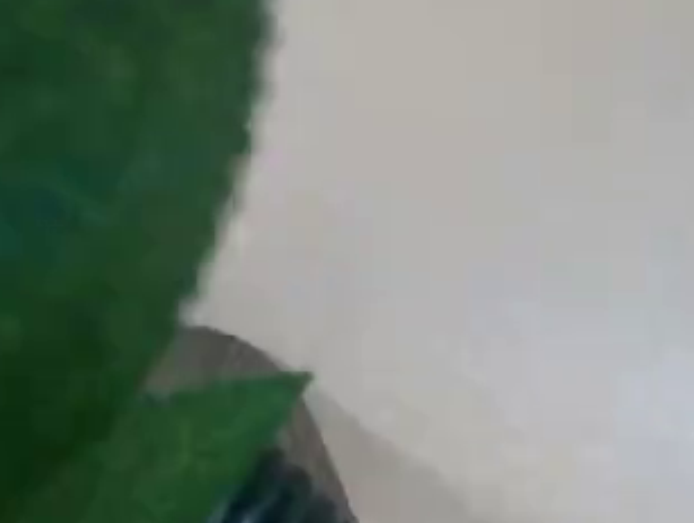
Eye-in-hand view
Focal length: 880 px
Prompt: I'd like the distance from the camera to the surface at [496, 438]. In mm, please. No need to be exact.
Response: 327

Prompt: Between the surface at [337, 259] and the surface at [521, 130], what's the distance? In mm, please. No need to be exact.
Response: 86

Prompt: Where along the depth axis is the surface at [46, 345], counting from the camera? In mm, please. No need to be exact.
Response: 162

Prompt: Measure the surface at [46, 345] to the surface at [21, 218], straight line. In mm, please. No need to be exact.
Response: 26

